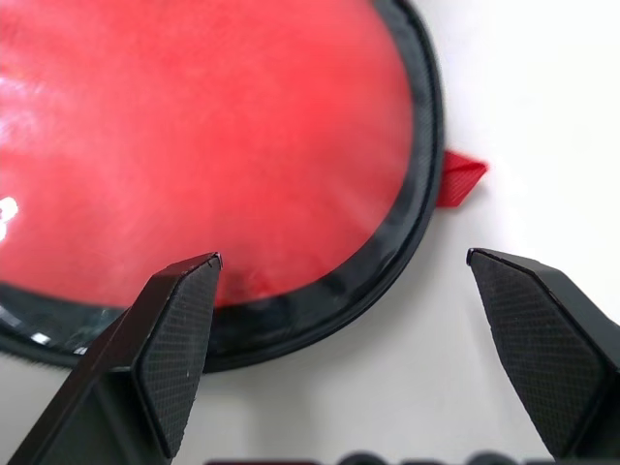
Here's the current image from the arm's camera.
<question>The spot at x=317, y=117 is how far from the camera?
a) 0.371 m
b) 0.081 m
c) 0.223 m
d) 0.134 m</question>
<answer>d</answer>
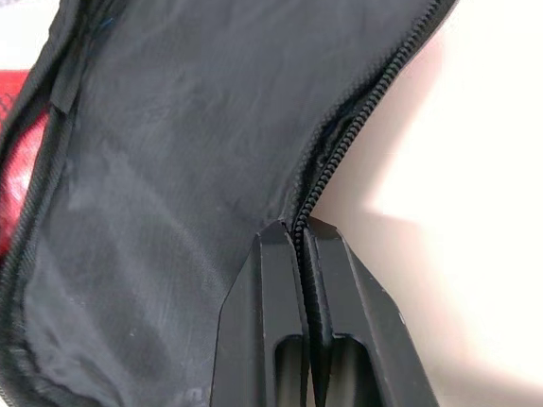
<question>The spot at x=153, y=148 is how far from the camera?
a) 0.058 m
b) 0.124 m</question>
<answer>b</answer>
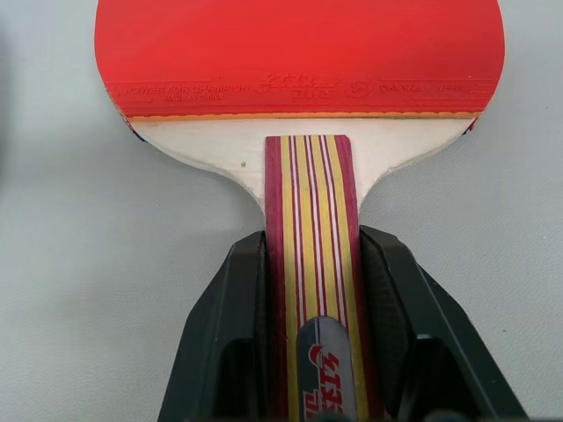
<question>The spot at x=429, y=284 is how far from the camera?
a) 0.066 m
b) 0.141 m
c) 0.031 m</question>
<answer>a</answer>
